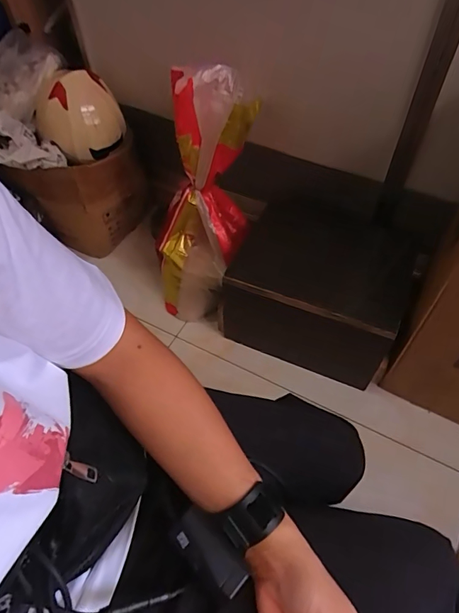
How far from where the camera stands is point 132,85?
3.910 ft

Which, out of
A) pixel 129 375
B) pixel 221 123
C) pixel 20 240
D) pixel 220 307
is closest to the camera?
pixel 20 240

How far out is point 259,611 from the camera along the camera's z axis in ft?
1.120

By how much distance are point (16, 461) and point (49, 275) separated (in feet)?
0.390

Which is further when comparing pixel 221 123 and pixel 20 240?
pixel 221 123

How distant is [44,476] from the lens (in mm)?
261

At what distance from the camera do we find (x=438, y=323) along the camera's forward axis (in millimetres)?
823

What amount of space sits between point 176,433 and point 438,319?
663 millimetres

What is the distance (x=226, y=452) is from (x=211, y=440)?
17 millimetres

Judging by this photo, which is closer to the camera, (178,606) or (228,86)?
(178,606)

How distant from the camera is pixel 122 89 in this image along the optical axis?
122.0 centimetres

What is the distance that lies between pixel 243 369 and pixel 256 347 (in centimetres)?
7.1

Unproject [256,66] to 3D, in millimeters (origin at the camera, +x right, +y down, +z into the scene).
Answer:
(62, -549, 947)

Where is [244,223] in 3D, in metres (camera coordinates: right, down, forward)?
(0.039, -0.221, 1.097)

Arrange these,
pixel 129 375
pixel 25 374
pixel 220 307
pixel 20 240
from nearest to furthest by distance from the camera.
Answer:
pixel 20 240
pixel 25 374
pixel 129 375
pixel 220 307

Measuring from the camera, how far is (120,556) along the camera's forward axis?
0.348 metres

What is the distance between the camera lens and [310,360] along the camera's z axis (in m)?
1.067

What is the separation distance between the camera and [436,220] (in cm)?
103.0

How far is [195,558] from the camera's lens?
328 mm

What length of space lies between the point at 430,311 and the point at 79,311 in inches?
28.68

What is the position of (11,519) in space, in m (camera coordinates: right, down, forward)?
(-0.129, 0.126, 0.246)

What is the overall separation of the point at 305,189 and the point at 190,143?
1.224ft

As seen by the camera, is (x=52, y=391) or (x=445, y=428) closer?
(x=52, y=391)
